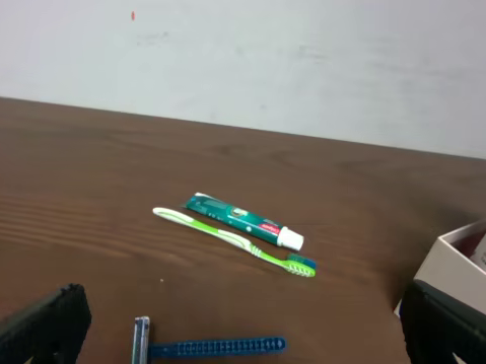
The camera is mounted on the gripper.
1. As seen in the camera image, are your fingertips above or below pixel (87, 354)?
above
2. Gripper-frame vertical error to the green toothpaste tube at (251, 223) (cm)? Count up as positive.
-12.4
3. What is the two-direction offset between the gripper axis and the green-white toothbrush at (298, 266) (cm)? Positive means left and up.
-6.1, -14.4
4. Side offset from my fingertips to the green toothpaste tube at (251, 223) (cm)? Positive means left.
-1.5
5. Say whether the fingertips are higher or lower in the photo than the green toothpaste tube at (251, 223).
lower
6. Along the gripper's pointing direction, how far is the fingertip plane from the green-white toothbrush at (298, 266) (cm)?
18.4
